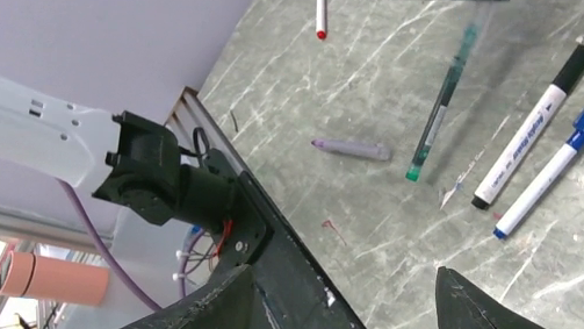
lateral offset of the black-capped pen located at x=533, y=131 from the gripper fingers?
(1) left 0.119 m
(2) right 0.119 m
2

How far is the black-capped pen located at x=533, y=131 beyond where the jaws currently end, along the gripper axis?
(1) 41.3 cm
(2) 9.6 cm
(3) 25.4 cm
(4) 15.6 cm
4

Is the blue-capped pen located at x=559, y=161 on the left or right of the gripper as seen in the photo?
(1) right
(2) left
1

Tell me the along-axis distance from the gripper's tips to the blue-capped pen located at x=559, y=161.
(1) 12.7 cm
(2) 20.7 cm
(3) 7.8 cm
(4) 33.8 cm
1

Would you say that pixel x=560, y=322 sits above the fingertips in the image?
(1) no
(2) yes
1

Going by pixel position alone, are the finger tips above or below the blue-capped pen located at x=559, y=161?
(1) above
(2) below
2

